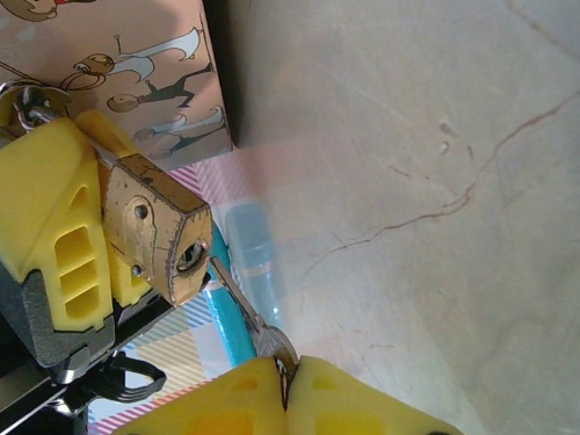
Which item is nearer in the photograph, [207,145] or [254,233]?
[207,145]

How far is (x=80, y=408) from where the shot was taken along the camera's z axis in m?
0.217

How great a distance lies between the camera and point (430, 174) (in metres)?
0.074

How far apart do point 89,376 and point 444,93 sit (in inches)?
7.56

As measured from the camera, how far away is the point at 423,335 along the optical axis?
9.5 cm

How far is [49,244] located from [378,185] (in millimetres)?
79

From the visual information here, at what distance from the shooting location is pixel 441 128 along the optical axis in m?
0.068

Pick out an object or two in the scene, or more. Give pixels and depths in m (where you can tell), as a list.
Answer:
- small silver key (259,326)
- brass padlock (152,224): 0.102 m

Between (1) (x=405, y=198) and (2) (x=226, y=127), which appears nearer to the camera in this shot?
(1) (x=405, y=198)

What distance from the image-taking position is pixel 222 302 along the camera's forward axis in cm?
48.0

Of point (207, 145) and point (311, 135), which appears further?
point (207, 145)

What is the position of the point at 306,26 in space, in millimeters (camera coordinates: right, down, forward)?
(4, -44, 104)

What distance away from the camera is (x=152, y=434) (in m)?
0.064

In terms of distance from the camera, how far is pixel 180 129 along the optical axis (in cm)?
20.1

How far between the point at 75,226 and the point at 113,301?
4.2 centimetres

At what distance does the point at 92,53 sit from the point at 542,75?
11.8 cm

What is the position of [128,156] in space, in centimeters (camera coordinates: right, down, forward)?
(-3.9, -1.5, 10.9)

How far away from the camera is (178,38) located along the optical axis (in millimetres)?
139
